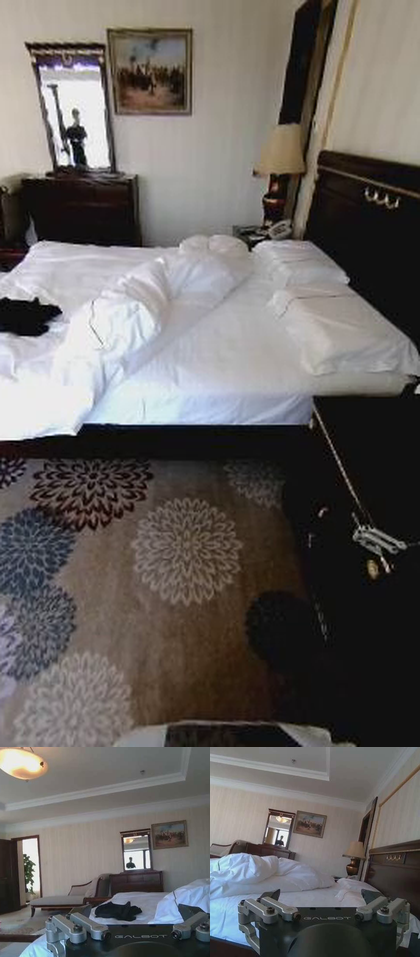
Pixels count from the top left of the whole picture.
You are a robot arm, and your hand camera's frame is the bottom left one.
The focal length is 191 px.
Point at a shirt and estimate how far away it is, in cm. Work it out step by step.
Location: (117, 910)
Endpoints: (94, 911), (142, 911)
Apparent size = 142 − 94 = 48 px
Physical size ≈ 34.9 cm
Distance = focal length × physical size ÷ apparent size = 191 × 34.9 ÷ 48 = 138.9 cm
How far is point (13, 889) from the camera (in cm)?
515.4
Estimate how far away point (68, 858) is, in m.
4.950
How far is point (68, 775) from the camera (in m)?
3.162
